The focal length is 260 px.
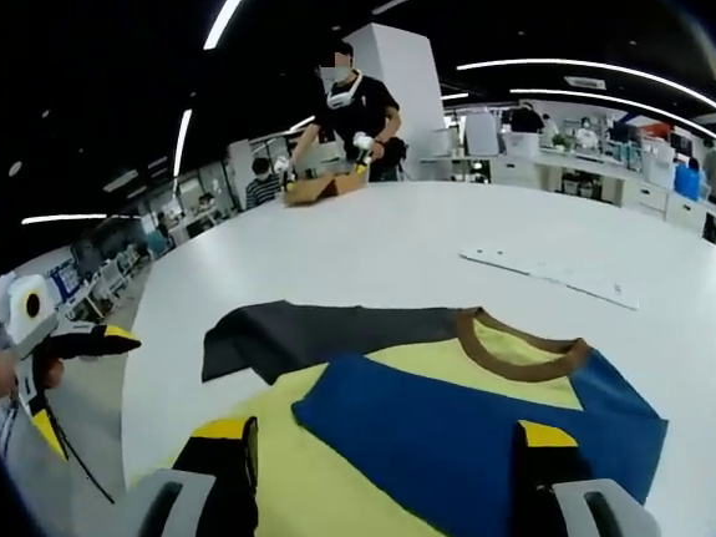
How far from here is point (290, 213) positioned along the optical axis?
1.061 metres

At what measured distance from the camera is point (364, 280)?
15.46 inches

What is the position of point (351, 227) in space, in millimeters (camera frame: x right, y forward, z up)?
(-16, 658, 103)

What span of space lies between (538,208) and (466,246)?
1.057 ft

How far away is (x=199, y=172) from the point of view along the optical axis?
4.479 m

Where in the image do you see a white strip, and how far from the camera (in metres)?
[548,275], 0.297 metres

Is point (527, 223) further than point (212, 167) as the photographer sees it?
No

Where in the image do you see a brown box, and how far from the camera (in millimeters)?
[315, 188], 1108 millimeters

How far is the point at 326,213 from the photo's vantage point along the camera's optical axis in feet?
2.844

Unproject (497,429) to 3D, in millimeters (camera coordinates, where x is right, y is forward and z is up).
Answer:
(98, 142, -112)

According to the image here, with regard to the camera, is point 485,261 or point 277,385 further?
point 485,261

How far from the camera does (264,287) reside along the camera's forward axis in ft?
1.511

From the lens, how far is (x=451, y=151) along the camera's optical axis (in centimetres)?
214.6

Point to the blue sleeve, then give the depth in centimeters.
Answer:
[467, 434], 14.6 centimeters

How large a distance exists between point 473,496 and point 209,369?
316mm

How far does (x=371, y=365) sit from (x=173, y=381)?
0.903ft

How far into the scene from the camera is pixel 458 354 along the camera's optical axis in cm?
22.0

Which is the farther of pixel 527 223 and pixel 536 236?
pixel 527 223

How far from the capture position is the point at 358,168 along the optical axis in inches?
44.71

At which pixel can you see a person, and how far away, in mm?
[349, 110], 1238 mm

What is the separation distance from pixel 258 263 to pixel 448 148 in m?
2.158
